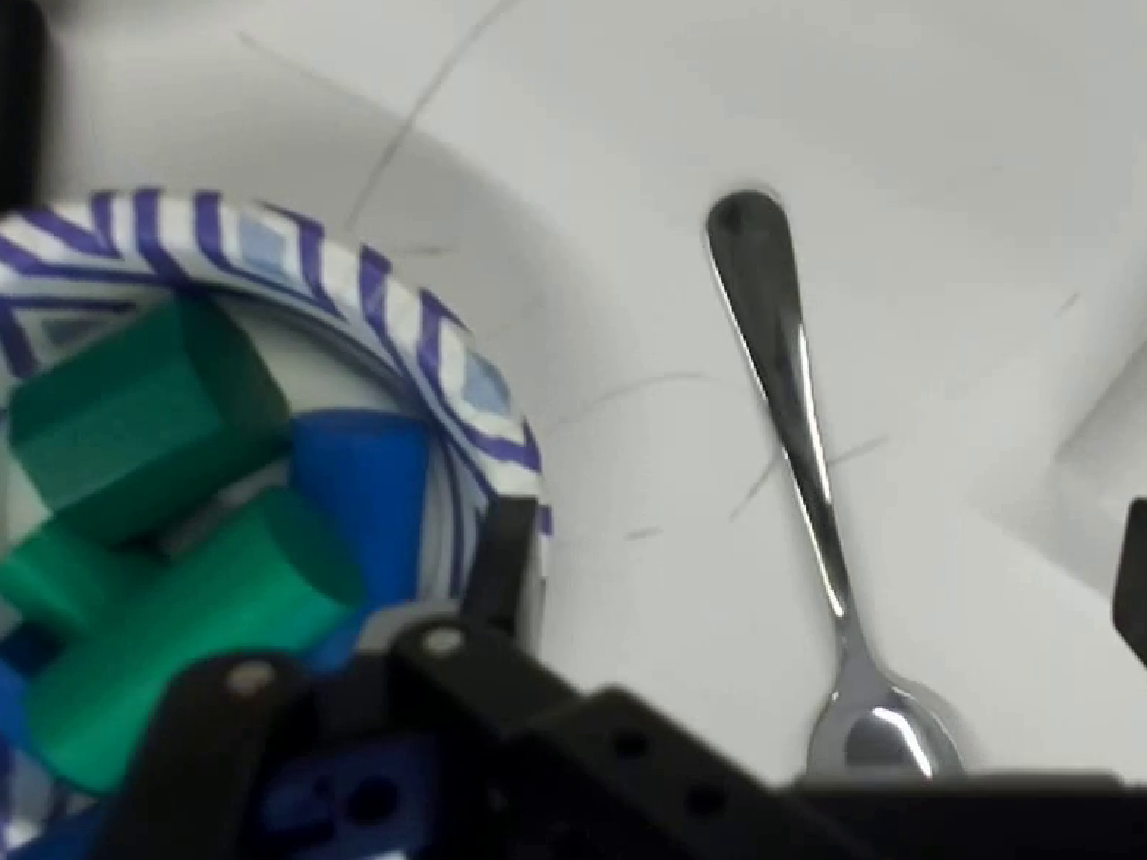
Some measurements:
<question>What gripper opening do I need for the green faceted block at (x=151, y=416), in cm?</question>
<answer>5.1 cm</answer>
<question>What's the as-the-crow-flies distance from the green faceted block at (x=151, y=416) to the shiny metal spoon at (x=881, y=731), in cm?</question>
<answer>18.0 cm</answer>
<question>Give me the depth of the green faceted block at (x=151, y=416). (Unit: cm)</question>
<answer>21.1 cm</answer>
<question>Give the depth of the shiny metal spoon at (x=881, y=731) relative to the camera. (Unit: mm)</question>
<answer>261 mm</answer>
